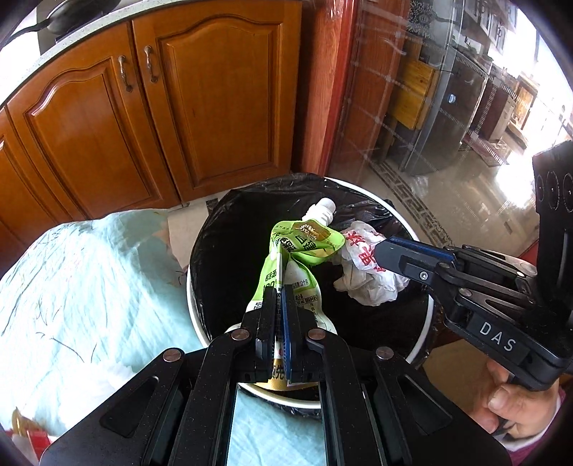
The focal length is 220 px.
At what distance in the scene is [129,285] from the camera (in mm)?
172

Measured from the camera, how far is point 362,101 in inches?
17.42

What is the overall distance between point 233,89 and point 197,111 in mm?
121

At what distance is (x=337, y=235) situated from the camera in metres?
0.145

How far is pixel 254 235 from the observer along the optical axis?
213mm

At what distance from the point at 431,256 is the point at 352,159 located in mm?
544

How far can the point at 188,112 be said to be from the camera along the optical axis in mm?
527

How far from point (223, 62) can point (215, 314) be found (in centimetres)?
60.6

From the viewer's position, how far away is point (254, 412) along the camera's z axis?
0.399ft

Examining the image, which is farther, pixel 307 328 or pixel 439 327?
pixel 439 327

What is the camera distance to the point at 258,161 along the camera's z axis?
2.588ft

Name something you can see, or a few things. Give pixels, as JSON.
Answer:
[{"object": "cloth", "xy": [72, 272]}, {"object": "floor", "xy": [476, 201]}]

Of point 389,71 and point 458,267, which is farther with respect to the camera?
point 389,71

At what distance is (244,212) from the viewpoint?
19.3 centimetres

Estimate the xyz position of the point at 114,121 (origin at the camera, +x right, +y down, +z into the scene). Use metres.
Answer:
(-0.447, -0.316, 0.430)

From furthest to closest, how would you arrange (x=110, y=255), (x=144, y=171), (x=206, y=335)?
(x=144, y=171) → (x=110, y=255) → (x=206, y=335)

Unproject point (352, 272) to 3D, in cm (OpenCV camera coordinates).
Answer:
(5.5, 2.7, 15.0)
